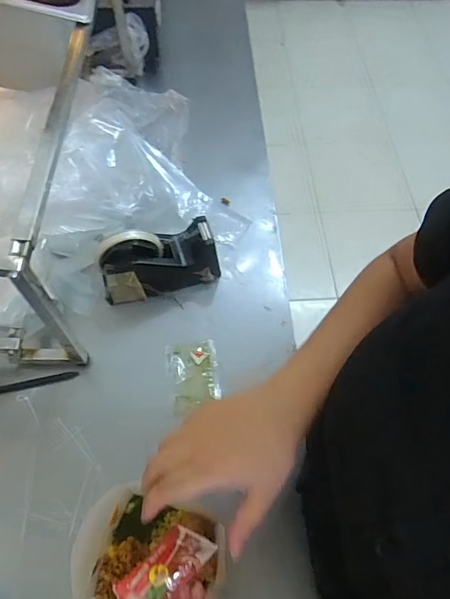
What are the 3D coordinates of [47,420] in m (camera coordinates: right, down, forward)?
(-0.217, 0.149, 0.539)

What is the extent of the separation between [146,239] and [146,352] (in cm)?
14.8

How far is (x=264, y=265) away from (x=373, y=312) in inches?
11.10

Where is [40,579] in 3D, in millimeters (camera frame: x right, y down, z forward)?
(-193, 294, 461)

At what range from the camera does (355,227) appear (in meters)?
1.818

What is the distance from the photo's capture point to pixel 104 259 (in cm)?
55.3

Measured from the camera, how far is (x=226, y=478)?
0.323 meters

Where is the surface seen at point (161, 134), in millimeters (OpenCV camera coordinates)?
(-112, -293, 779)

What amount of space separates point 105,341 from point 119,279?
0.087m

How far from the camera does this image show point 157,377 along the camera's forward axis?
0.564 m

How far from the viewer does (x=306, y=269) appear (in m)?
1.674

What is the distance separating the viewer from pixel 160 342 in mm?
589

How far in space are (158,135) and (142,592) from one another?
0.683 m

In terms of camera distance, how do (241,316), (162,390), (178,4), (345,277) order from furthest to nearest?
(345,277), (178,4), (241,316), (162,390)

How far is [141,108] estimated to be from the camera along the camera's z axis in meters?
0.810

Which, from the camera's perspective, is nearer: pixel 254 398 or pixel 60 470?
pixel 254 398

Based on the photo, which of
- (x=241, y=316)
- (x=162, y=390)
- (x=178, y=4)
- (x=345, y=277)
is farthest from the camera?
(x=345, y=277)

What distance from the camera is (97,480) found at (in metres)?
0.498

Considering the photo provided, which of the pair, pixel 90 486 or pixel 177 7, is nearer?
pixel 90 486

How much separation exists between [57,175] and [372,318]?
1.282 ft

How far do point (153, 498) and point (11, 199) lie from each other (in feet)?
1.220

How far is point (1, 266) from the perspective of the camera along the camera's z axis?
14.67 inches
